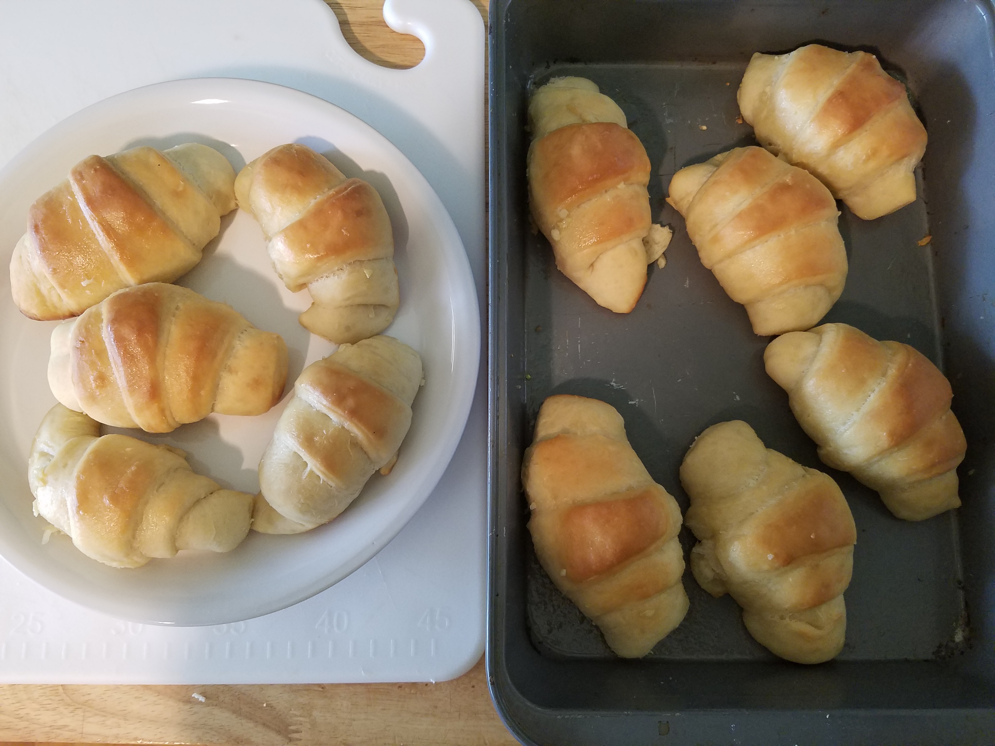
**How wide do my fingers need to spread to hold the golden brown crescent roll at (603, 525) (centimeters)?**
That'd be about 7.0 cm.

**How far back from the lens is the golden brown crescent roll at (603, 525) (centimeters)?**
Somewhere near 33.1 cm.

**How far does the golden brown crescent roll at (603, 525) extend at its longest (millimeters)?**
130 mm, roughly.

